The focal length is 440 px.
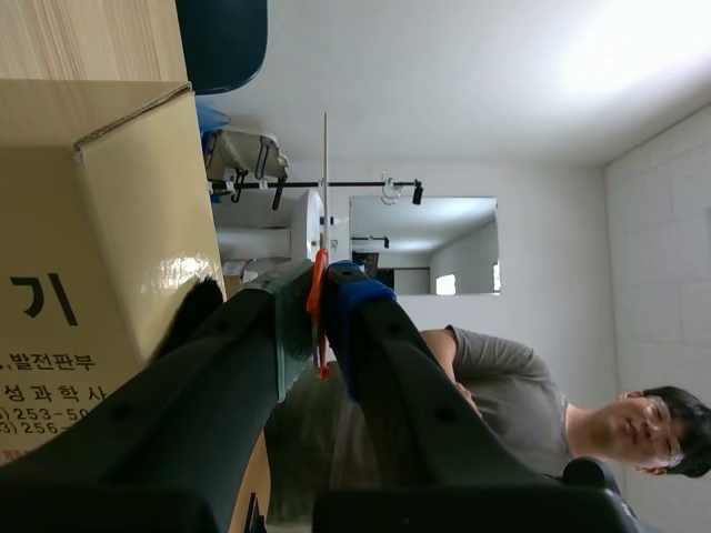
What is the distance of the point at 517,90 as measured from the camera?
1.80 m

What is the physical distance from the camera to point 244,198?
2.47 metres

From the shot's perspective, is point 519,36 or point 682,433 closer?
point 682,433

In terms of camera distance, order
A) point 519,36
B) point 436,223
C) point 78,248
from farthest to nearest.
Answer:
point 436,223, point 519,36, point 78,248

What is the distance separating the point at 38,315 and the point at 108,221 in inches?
1.72

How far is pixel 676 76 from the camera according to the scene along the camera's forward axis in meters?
1.67

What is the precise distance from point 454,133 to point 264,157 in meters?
0.96

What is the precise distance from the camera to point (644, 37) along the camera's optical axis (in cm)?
145.9

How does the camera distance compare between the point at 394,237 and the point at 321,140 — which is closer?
the point at 321,140

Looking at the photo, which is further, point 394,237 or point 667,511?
point 394,237

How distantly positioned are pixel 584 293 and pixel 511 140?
1.01 metres

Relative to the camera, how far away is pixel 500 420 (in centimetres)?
86.8

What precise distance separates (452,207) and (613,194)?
36.29 inches

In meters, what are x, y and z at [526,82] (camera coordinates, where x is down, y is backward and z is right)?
(-0.732, -1.743, 0.661)

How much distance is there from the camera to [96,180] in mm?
124

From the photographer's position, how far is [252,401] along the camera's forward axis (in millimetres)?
92

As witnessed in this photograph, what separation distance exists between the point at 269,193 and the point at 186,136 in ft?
7.74

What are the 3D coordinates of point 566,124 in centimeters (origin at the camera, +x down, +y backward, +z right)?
(-67.5, -209.4, 98.9)

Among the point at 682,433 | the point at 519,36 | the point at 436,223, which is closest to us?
the point at 682,433

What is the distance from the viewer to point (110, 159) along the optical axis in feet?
0.43

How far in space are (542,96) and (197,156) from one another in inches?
77.32

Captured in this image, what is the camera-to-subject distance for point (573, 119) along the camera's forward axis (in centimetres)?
202.9

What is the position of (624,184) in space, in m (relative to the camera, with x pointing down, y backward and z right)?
(-0.441, -2.404, 1.466)
